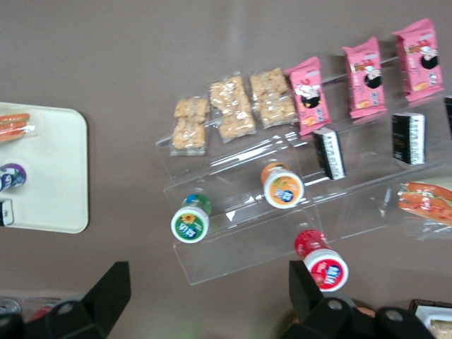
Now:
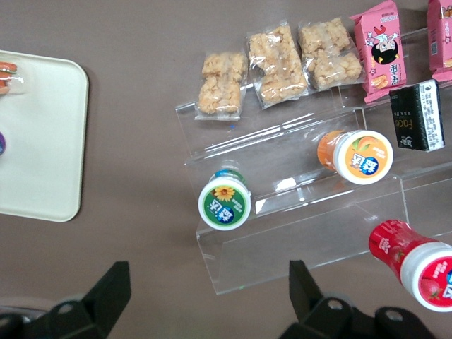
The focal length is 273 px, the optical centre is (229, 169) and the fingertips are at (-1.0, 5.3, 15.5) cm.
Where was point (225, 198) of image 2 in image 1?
[189, 222]
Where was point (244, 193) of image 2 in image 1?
[202, 217]
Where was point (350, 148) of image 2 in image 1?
[272, 185]
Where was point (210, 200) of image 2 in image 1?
[179, 224]
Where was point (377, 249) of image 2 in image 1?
[297, 251]
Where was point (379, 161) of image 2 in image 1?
[294, 192]
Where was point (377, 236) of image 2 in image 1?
[297, 242]
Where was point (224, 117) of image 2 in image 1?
[193, 152]
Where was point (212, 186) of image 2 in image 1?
[179, 213]
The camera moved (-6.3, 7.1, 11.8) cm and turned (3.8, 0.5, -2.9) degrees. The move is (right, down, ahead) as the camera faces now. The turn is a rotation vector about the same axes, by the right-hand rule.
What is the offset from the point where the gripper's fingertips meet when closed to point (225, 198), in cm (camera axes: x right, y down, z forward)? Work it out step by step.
Match in image 1: (189, 222)
Lens distortion: small
With the camera's turn undone = (189, 222) rotated by (-3.8, -0.5, 2.9) degrees = (183, 239)
Parallax in x = 183 - 225 = -42 px
Pixels from centre = 183 - 229 = -46 px
Depth = (focal length * move right - pixels from centre * move ahead) / parallax = (273 * (-6.3) - (-46) * 11.8) / (-42) = (-1719.9 - (-542.8)) / (-42) = -1177.1 / (-42) = 28.0 cm
Right of the camera = (x - centre x) * depth / focal length = (225 - 229) * 28.0 / 273 = -0.4 cm
Down from the camera = (y - centre y) * depth / focal length = (198 - 169) * 28.0 / 273 = 3.0 cm
From the fingertips = (right, down, depth) - fingertips = (-0.4, 3.0, 28.0) - (-1.0, 5.3, 15.5) = (0.6, -2.3, 12.5) cm
Between the fingers? no
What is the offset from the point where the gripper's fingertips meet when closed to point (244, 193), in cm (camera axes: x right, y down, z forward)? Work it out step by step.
Match in image 1: (202, 217)
Lens distortion: small
With the camera's turn undone = (202, 217) rotated by (-3.8, -0.5, 2.9) degrees = (196, 234)
Parallax in x = 196 - 244 = -48 px
Pixels from centre = 196 - 229 = -33 px
Depth = (focal length * move right - pixels from centre * move ahead) / parallax = (273 * (-6.3) - (-33) * 11.8) / (-48) = (-1719.9 - (-389.4)) / (-48) = -1330.5 / (-48) = 27.7 cm
Right of the camera = (x - centre x) * depth / focal length = (244 - 229) * 27.7 / 273 = 1.5 cm
Down from the camera = (y - centre y) * depth / focal length = (193 - 169) * 27.7 / 273 = 2.4 cm
From the fingertips = (right, down, depth) - fingertips = (1.5, 2.4, 27.7) - (-1.0, 5.3, 15.5) = (2.5, -2.9, 12.2) cm
Between the fingers? no
